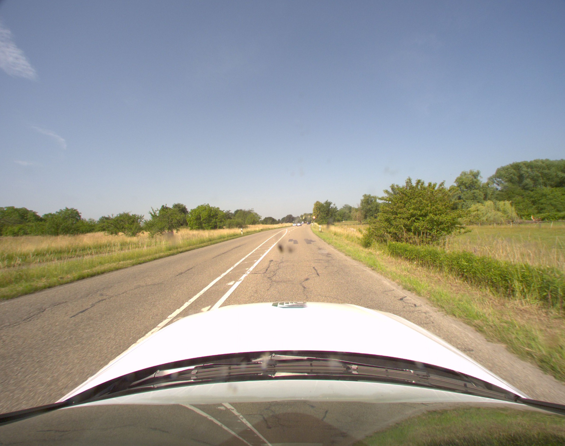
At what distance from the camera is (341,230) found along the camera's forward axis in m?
23.3

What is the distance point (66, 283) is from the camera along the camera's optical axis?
18.9 feet

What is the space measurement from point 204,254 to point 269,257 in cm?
373

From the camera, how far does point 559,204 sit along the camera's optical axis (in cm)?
7197

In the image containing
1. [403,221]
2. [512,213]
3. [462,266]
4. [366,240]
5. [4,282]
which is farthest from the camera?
[512,213]

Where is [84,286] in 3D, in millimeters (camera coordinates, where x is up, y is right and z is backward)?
(-1653, -5227, -5466)

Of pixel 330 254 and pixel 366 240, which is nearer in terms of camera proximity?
pixel 330 254

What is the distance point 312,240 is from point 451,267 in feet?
39.9

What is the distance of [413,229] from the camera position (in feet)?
32.2

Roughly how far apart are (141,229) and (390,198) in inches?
1052

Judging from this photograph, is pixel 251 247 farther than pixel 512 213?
No

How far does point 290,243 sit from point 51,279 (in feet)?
38.7

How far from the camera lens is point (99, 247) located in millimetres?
15925

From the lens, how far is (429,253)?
7055mm

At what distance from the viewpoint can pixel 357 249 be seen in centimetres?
1114

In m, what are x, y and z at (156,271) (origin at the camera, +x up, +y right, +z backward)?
(-1.65, -4.41, -7.17)

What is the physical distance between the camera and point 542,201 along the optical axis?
7392 centimetres

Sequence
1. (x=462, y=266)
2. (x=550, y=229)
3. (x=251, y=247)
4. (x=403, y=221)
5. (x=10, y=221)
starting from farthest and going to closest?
(x=550, y=229) → (x=10, y=221) → (x=251, y=247) → (x=403, y=221) → (x=462, y=266)

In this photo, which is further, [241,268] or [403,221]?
[403,221]

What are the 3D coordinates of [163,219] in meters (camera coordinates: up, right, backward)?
(0.30, -17.34, -29.87)

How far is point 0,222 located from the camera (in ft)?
86.0

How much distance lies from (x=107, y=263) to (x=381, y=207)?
12.3m

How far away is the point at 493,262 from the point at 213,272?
7235 mm
